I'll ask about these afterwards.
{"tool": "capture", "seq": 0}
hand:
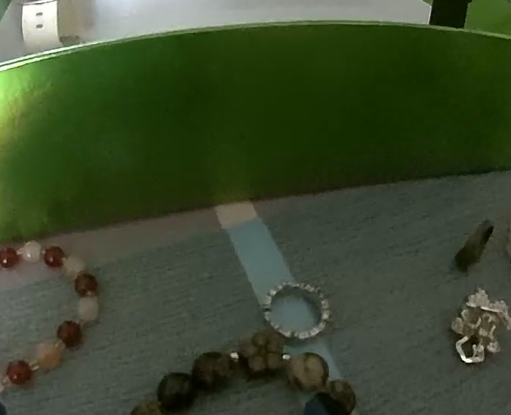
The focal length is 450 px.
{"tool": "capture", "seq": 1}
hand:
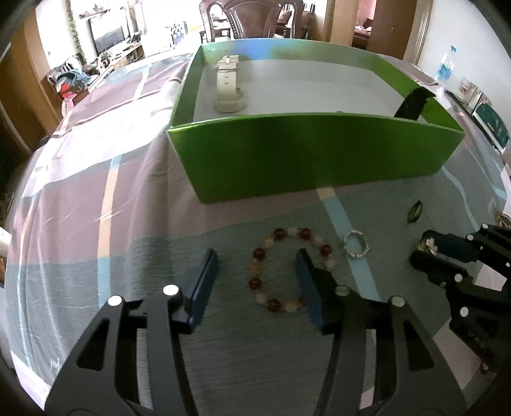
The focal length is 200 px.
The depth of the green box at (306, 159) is 12.2cm.
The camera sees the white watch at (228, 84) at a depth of 16.9cm.
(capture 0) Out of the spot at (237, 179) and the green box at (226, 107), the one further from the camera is the spot at (237, 179).
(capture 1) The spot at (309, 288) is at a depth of 8.7cm.
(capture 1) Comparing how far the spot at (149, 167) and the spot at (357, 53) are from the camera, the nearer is the spot at (149, 167).
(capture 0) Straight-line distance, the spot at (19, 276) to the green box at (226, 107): 9.4cm.
